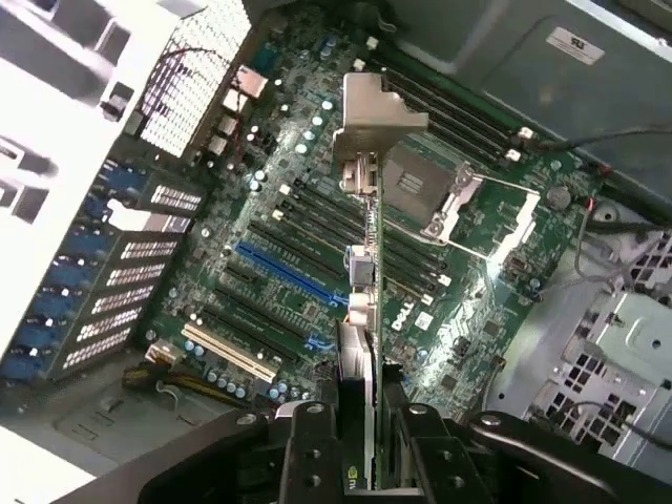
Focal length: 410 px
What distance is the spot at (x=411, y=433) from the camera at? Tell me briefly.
The depth of the spot at (x=411, y=433) is 97 millimeters.

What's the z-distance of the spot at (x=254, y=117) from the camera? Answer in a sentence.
The camera is separated from the spot at (x=254, y=117) by 344 millimeters.

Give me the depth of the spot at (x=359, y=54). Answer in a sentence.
The picture puts the spot at (x=359, y=54) at a depth of 335 millimeters.

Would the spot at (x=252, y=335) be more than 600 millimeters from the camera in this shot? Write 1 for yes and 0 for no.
0

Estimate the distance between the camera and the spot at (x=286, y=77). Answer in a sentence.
By my estimate, the spot at (x=286, y=77) is 344 millimeters from the camera.

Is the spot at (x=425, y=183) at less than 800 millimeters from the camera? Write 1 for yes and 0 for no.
1

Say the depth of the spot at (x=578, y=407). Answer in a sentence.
The camera is separated from the spot at (x=578, y=407) by 330 millimeters.

